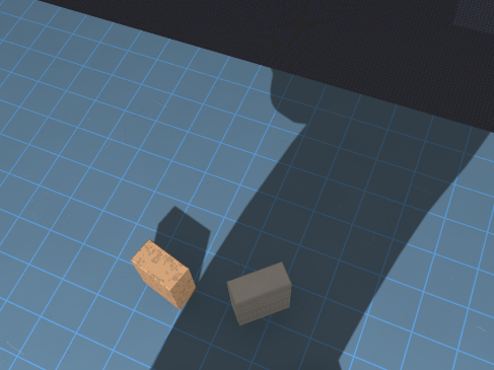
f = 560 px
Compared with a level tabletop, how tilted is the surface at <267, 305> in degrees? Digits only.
90
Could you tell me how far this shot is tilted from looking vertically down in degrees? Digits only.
28
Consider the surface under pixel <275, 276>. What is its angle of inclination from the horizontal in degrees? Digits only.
0
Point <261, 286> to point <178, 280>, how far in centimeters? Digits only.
6.1
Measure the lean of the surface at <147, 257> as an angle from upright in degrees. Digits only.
90
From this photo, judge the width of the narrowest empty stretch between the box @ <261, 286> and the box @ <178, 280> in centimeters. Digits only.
3.1
